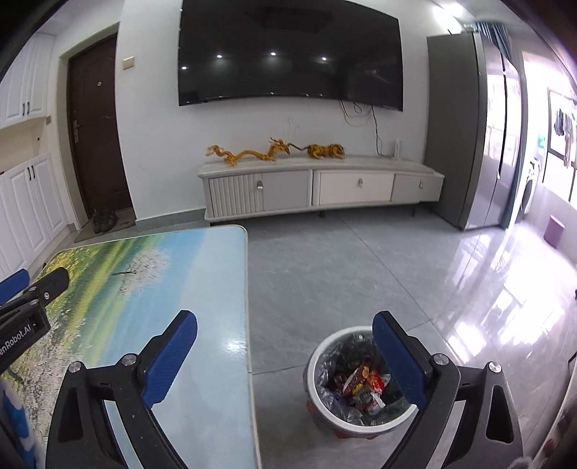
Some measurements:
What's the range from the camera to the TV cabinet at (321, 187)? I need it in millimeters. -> 1282 millimeters
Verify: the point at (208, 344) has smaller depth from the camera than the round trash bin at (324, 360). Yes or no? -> yes
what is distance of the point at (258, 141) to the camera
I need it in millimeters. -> 1303 millimeters
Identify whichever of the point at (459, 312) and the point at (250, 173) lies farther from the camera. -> the point at (250, 173)
